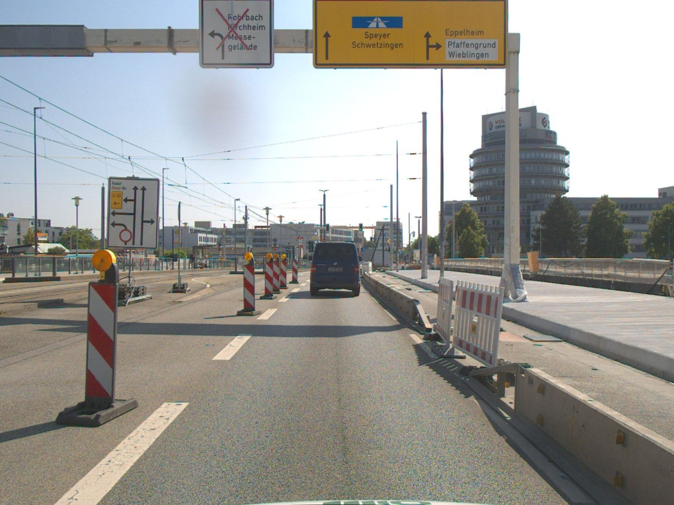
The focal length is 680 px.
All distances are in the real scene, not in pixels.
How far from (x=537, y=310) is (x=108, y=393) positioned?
1206 centimetres

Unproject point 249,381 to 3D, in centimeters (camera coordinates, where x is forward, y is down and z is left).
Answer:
(810, 146, 104)

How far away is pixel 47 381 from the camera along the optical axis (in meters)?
7.83

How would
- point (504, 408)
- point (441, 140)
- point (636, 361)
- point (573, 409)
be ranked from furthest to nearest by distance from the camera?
point (441, 140), point (636, 361), point (504, 408), point (573, 409)

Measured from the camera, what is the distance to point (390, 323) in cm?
1492

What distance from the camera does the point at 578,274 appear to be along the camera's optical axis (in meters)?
30.1

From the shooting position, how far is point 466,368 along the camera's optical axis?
8747 millimetres

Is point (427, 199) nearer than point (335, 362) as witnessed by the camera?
No

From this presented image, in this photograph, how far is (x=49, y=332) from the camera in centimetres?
1227

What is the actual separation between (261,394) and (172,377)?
1488mm

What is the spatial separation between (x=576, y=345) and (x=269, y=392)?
6.95 meters

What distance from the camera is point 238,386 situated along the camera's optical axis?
778 cm

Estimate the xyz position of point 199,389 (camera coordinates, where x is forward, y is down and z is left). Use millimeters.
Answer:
(7408, 1426, 1492)

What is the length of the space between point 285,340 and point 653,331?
6399 millimetres

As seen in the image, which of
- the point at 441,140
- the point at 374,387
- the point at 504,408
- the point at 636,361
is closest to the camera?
the point at 504,408

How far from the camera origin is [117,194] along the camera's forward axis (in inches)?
789

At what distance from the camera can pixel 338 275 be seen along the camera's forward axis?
24.4 metres

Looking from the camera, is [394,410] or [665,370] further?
[665,370]

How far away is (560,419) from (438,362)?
4362mm

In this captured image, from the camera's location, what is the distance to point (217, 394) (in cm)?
722

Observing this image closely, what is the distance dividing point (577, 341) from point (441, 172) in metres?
22.7

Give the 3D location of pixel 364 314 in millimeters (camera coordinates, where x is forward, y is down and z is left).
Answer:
(17027, 1480, -680)

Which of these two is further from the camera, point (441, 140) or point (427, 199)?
point (427, 199)
